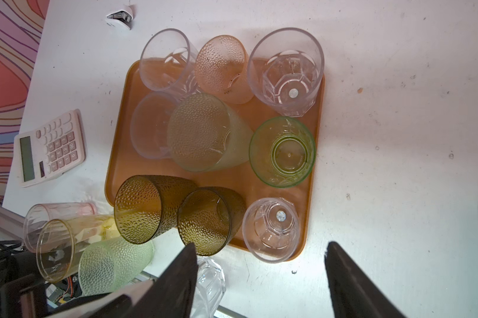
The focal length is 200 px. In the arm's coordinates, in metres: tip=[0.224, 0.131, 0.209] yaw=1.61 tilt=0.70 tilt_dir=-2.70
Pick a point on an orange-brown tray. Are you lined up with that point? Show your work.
Orange-brown tray: at (128, 165)
Where the gripper would land if it went straight down: (298, 201)
Gap right in the picture: about -0.319 m
Gap up in the picture: about 0.055 m
Picture right, in the arm's axes = (cos(yaw), sin(yaw)) = (cos(1.61), sin(1.61)) = (-0.039, 0.999)
Picture up, in the arm's axes = (-sin(yaw), cos(yaw)) = (-0.999, -0.039)
Move = gap right * picture right + gap up * picture up = -0.319 * (-0.039, 0.999) + 0.055 * (-0.999, -0.039) = (-0.043, -0.321) m
Target = tip + move = (0.224, 0.131) + (-0.043, -0.321) = (0.181, -0.190) m
Length of the move = sqrt((-0.043)^2 + (-0.321)^2) = 0.324 m
Lined up (within 0.02 m)? 0.324 >= 0.02, so no
